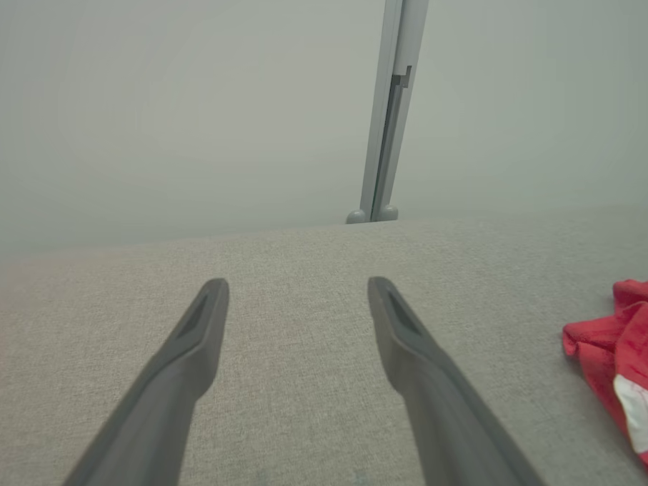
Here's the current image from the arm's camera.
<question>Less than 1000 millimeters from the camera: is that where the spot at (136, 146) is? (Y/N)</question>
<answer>Y.</answer>
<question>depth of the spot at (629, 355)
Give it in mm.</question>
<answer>206 millimeters.</answer>
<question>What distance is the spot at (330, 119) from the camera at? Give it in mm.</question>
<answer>628 millimeters.</answer>
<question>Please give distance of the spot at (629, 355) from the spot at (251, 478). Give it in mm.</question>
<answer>225 millimeters.</answer>
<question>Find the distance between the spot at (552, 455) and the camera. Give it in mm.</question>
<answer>183 millimeters.</answer>
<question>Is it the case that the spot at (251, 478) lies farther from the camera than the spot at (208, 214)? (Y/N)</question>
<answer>N.</answer>
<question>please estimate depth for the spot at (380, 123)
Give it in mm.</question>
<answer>662 millimeters.</answer>
